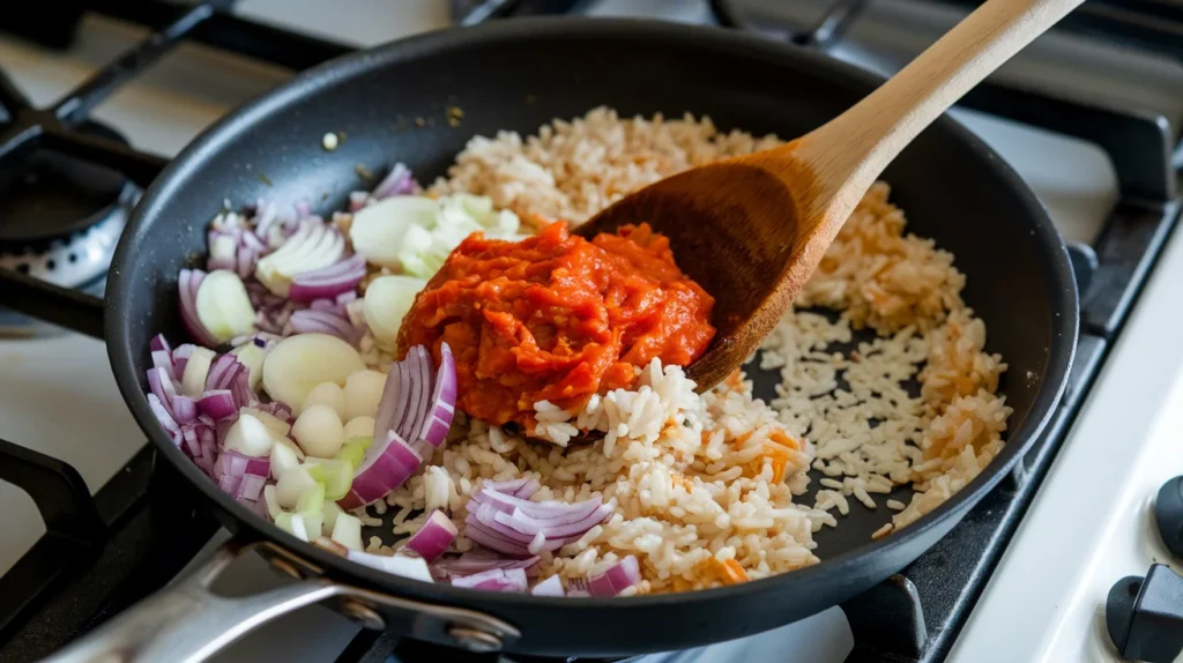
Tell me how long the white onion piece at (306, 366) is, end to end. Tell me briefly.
Around 3 cm long.
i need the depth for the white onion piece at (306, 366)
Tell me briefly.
That's 49 cm.
